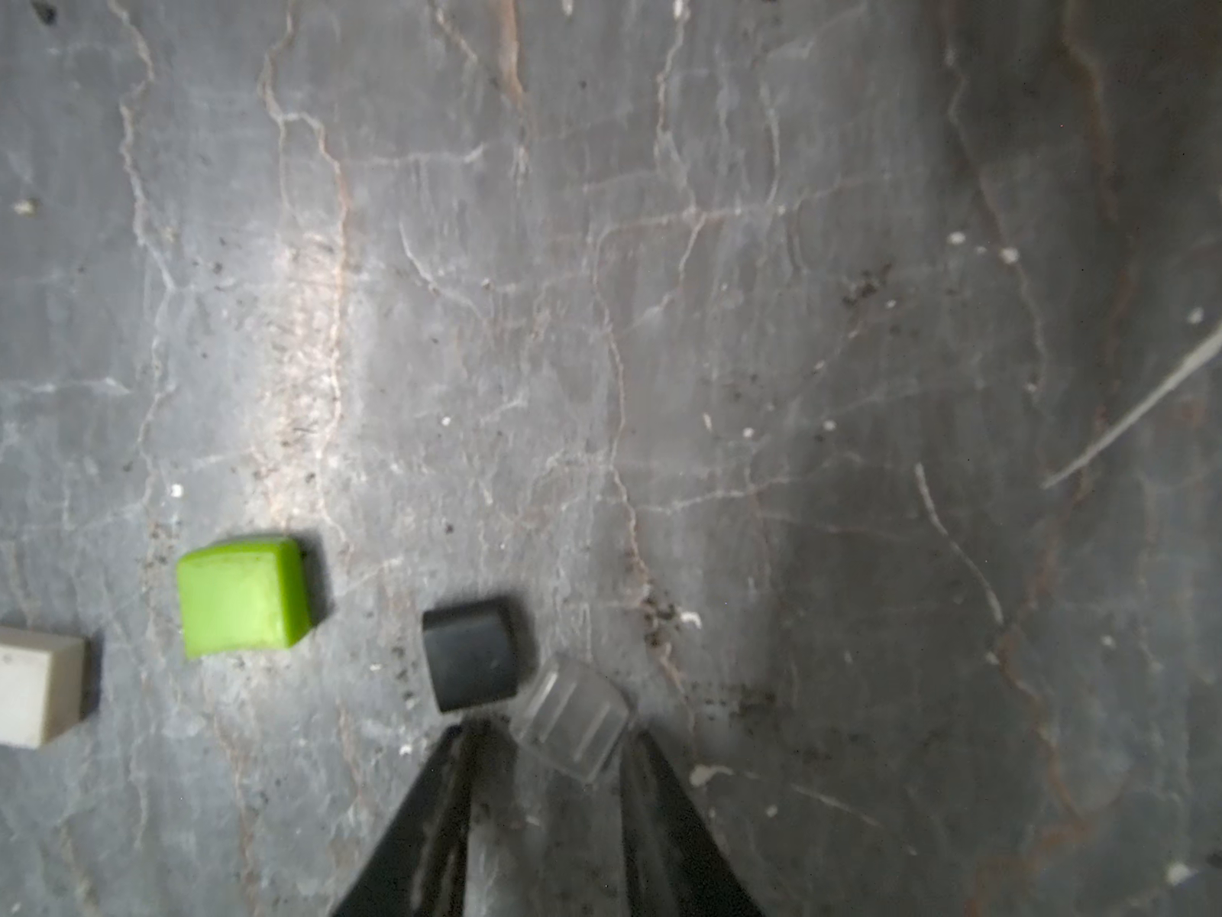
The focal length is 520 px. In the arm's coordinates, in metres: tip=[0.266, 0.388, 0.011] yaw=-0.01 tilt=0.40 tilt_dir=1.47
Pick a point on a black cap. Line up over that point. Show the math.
Black cap: at (472, 655)
Where the gripper would land: (560, 746)
Offset right in the picture: about -0.015 m
Offset up in the picture: about 0.019 m
Picture right, in the arm's axes = (cos(yaw), sin(yaw)) = (cos(-0.01), sin(-0.01)) = (1.000, -0.010)
Picture up, in the arm's axes = (-sin(yaw), cos(yaw)) = (0.010, 1.000)
Move = offset right * picture right + offset up * picture up = -0.015 * (1.000, -0.010) + 0.019 * (0.010, 1.000) = (-0.015, 0.019) m
New position = tip + move = (0.266, 0.388) + (-0.015, 0.019) = (0.251, 0.407) m
Distance to move = sqrt((-0.015)^2 + 0.019^2) = 0.024 m
Lined up before the move (within 0.02 m)? 0.024 >= 0.02, so no
